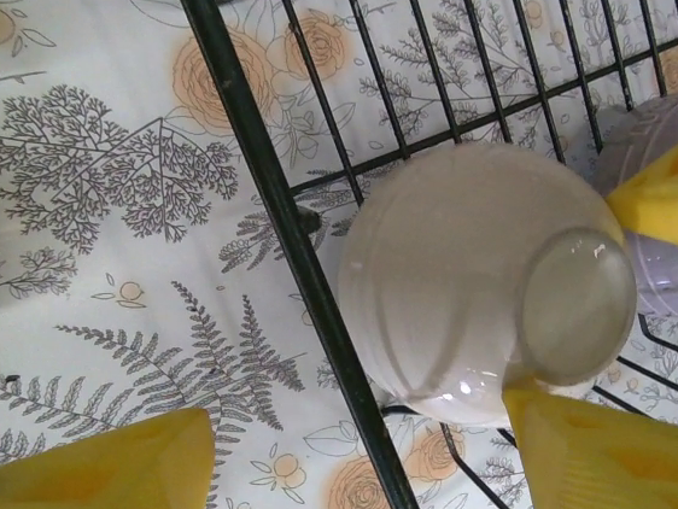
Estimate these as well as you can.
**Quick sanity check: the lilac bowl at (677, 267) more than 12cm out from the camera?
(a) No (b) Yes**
b

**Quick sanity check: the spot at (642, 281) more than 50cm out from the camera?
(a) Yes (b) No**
b

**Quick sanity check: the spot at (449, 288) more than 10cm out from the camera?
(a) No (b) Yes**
b

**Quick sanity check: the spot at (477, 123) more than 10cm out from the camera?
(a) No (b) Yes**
b

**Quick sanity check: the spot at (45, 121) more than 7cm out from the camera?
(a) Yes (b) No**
a

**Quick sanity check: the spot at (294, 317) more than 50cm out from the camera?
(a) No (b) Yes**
a

